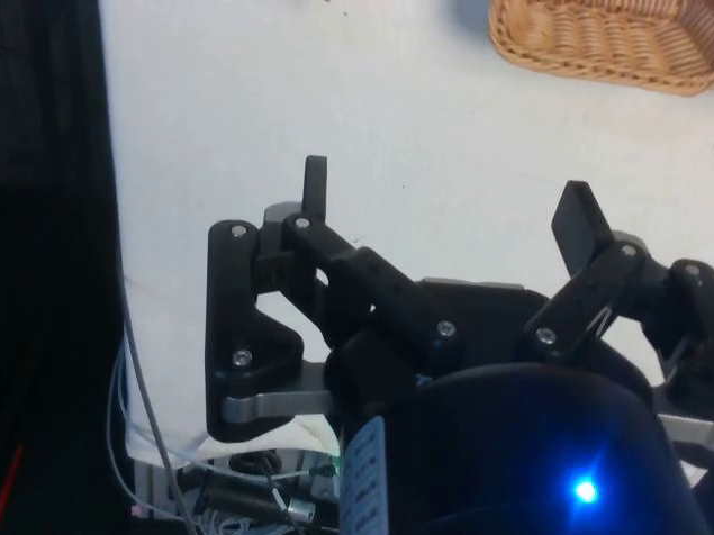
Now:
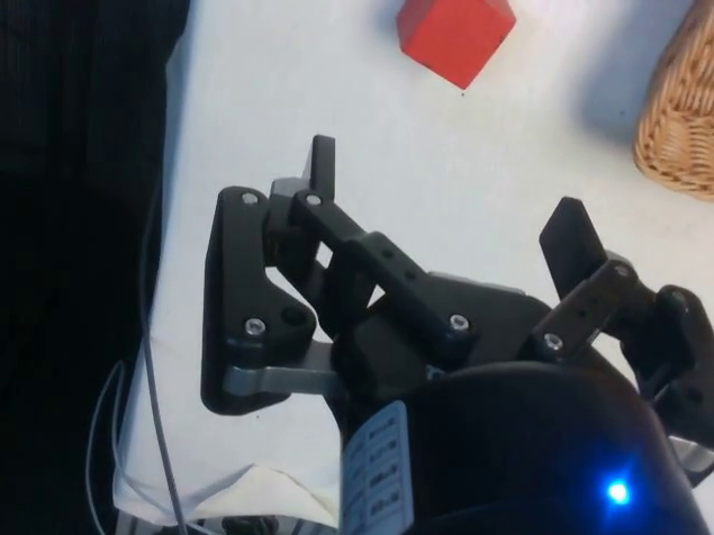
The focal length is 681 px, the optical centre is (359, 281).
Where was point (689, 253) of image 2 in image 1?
[594, 142]
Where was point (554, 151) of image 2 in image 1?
[441, 57]
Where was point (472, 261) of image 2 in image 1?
[394, 175]
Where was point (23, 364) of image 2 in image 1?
[51, 352]
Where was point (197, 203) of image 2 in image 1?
[136, 148]
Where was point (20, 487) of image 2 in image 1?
[54, 457]
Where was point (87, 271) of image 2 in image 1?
[104, 265]
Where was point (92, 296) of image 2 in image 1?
[111, 286]
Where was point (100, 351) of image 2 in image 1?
[120, 334]
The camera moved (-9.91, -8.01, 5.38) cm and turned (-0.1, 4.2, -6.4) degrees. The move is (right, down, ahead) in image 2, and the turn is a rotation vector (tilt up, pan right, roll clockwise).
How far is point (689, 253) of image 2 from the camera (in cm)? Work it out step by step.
In image 1: (594, 142)
Lens distortion: small
With the camera's turn undone = (594, 142) rotated by (0.1, -4.2, 6.4) degrees = (553, 168)
Disparity in x = 553 - 689 = -136 px
Pixels from centre = 553 - 359 = 194 px
Depth = (focal length * move right - pixels from centre * move ahead) / disparity = (681 * (-9.91) - 194 * 5.38) / (-136) = (-6748.71 - 1043.72) / (-136) = -7792.43 / (-136) = 57.3 cm
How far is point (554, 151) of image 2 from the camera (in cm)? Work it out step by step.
In image 1: (441, 57)
Lens distortion: small
With the camera's turn undone = (441, 57) rotated by (0.1, -4.2, 6.4) degrees = (415, 65)
Disparity in x = 415 - 554 = -139 px
Pixels from centre = 415 - 359 = 56 px
Depth = (focal length * move right - pixels from centre * move ahead) / disparity = (681 * (-9.91) - 56 * 5.38) / (-139) = (-6748.71 - 301.28) / (-139) = -7049.99 / (-139) = 50.7 cm
